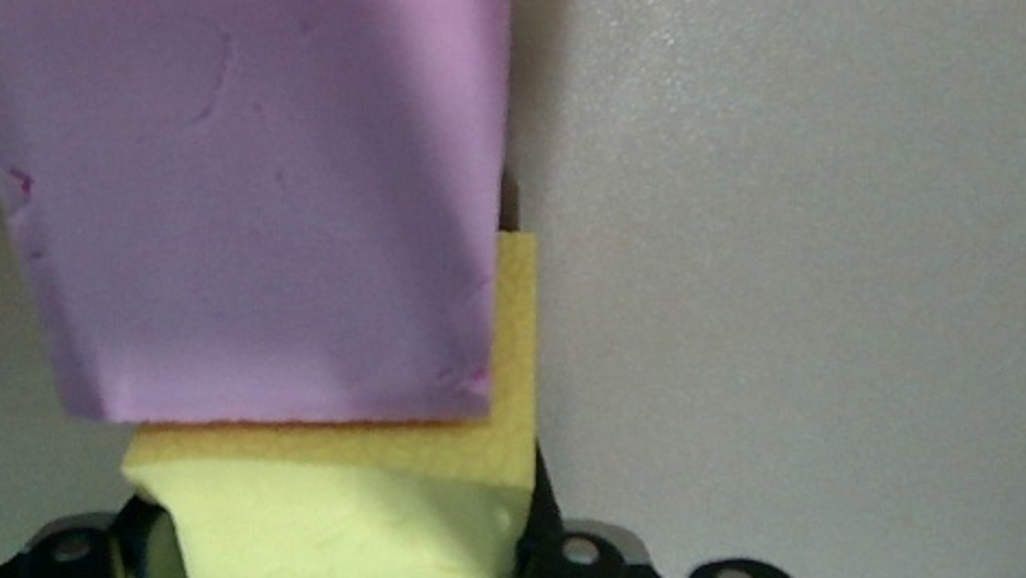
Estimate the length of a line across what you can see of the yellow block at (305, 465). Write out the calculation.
Actual span ≈ 5.8 cm
Endpoints: (123, 465), (532, 465)
Span in the image = 532 - 123 = 409 px
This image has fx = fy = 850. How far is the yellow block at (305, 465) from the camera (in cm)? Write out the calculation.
Distance from the camera = focal length × actual span / span in the image = 850 × 5.8 / 409 = 12.1 cm
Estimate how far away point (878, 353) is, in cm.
18.5
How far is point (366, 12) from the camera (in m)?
0.087
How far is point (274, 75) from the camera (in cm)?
9.0
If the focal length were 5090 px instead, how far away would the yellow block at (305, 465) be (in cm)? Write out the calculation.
Distance from the camera = focal length × actual span / span in the image = 5090 × 5.8 / 409 = 72.2 cm
